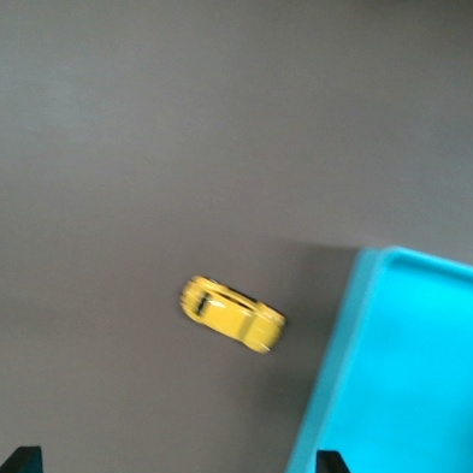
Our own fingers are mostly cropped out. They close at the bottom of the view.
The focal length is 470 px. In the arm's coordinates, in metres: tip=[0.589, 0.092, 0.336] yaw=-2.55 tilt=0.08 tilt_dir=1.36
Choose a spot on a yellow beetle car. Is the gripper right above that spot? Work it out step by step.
Yellow beetle car: at (219, 307)
Going straight down, the gripper lands at: (218, 296)
Error right in the image ≈ 0.001 m
Error up in the image ≈ -0.011 m
Image right, in the arm's axes = (cos(yaw), sin(yaw)) = (cos(-2.55), sin(-2.55)) = (-0.830, -0.558)
Image up, in the arm's axes = (-sin(yaw), cos(yaw)) = (0.558, -0.830)
Move = error right · image right + error up · image up = 0.001 · (-0.830, -0.558) + (-0.011) · (0.558, -0.830) = (-0.007, 0.009) m
New position = tip + move = (0.589, 0.092) + (-0.007, 0.009) = (0.582, 0.101) m
Length of the move = √((-0.007)² + 0.009²) = 0.011 m
Lined up (within 0.02 m)? 0.011 < 0.02, so yes
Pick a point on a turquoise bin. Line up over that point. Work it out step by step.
Turquoise bin: at (453, 400)
Going straight down, the gripper lands at: (218, 296)
Error right in the image ≈ 0.257 m
Error up in the image ≈ -0.122 m
Image right, in the arm's axes = (cos(yaw), sin(yaw)) = (cos(-2.55), sin(-2.55)) = (-0.830, -0.558)
Image up, in the arm's axes = (-sin(yaw), cos(yaw)) = (0.558, -0.830)
Move = error right · image right + error up · image up = 0.257 · (-0.830, -0.558) + (-0.122) · (0.558, -0.830) = (-0.281, -0.042) m
New position = tip + move = (0.589, 0.092) + (-0.281, -0.042) = (0.308, 0.050) m
Length of the move = √((-0.281)² + (-0.042)²) = 0.284 m
Lined up to begin with (within 0.02 m)? 0.284 ≥ 0.02, so no
